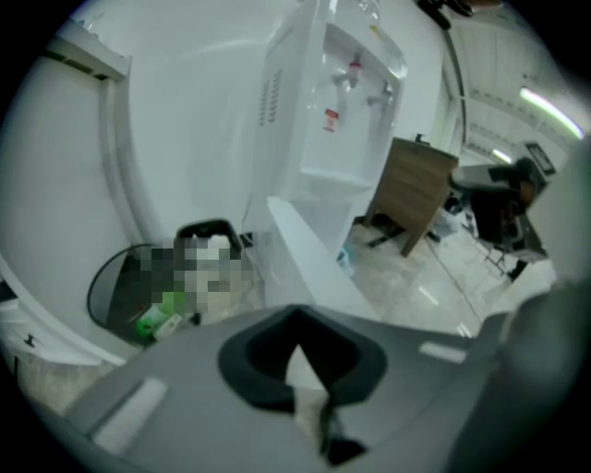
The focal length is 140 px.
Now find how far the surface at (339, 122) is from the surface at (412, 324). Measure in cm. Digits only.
85.3
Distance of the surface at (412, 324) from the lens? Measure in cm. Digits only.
49.2
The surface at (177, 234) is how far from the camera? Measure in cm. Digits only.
39.7
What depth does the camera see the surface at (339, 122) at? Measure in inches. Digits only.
9.4
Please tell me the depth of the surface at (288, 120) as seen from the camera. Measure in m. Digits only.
0.189
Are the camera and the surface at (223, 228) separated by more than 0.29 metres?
yes
